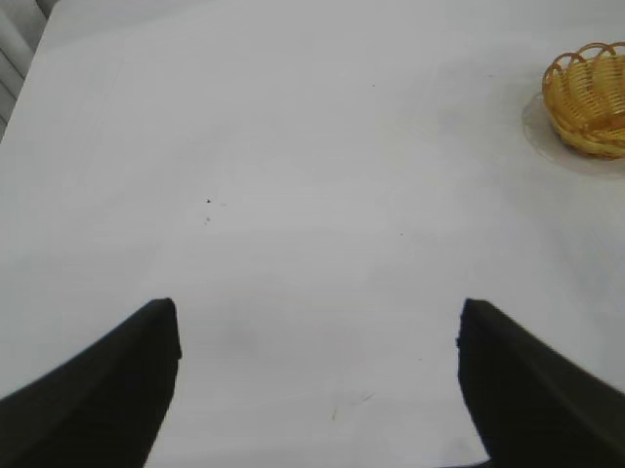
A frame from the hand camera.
Say how far the spot at (281,331) is from the spot at (392,299). Measure in m. Digits only. Answer: 0.083
I want to know how far the spot at (522,90) is from the camera. Measure in m. Digits only. Answer: 0.488
Estimate the true distance between the spot at (398,360) and the spot at (514,207). Measure in m. Digits only. Answer: 0.163
From this vantage point, how far off is the spot at (413,82), in m? Digits only. Answer: 0.500
